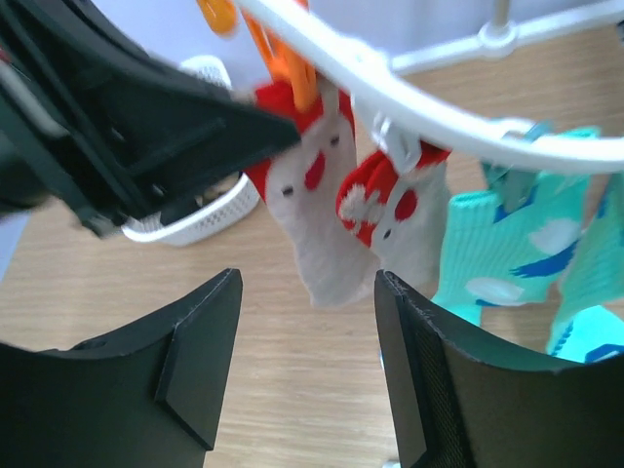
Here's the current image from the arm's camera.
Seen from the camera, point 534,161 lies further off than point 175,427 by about 0.073 m.
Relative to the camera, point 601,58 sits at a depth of 0.539 m.
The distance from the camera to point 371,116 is 0.167 m.
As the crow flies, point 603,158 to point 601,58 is 0.536 m.
